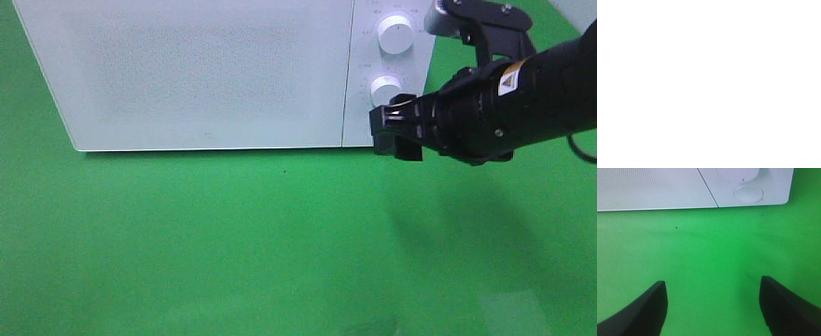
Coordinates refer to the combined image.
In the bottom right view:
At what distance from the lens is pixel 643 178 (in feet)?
0.622

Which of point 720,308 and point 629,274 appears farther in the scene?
point 629,274

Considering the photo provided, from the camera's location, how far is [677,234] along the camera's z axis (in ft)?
0.862

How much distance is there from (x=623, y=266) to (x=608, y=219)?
102mm

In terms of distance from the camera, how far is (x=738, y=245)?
0.755 feet

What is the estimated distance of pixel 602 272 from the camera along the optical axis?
28.4 centimetres

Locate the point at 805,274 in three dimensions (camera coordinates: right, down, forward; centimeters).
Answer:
(10.7, 3.2, 19.7)

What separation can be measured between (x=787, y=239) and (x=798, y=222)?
0.086 ft

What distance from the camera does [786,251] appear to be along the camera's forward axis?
0.691ft

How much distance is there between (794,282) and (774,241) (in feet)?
0.175

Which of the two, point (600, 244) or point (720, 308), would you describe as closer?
point (720, 308)

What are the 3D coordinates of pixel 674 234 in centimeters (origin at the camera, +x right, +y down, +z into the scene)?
(-5.2, -1.7, 26.4)

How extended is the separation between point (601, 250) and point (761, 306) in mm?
287

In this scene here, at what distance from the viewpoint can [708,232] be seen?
0.249 meters

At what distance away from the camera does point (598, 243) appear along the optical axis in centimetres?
30.7

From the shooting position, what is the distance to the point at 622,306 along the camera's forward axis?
3.10 inches

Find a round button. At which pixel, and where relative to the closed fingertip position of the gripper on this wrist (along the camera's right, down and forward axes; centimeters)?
(748, 194), offset (4.1, -8.6, 6.6)
